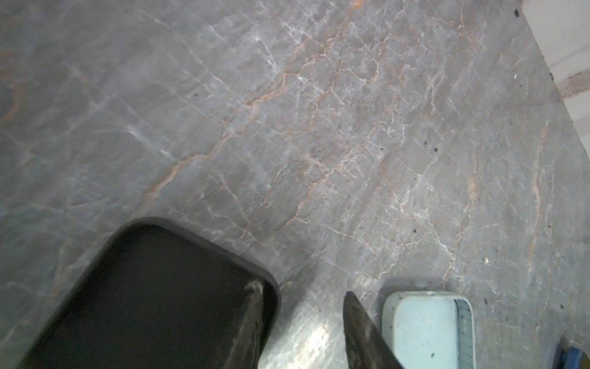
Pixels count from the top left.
The range offset of the spot at (x=350, y=60) beyond the spot at (x=223, y=302) is 0.050m.
Looking through the camera, the spot at (x=479, y=280) is about 0.166m away.
The spot at (x=425, y=304) has a depth from the camera of 0.140m.
Looking through the camera, the spot at (x=241, y=310) is about 0.078m away.
Measured from the camera, the spot at (x=230, y=178) is 0.103m away.
